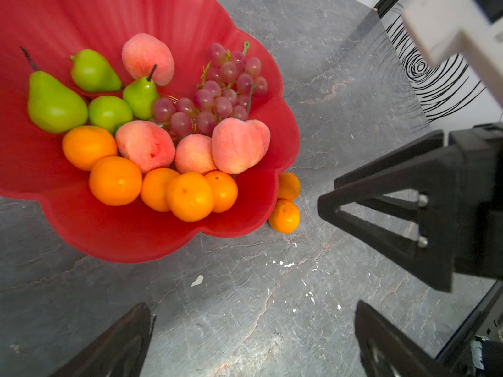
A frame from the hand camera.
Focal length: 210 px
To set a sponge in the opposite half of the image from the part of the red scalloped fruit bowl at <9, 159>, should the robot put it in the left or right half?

right

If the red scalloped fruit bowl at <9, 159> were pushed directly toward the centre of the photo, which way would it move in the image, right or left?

right

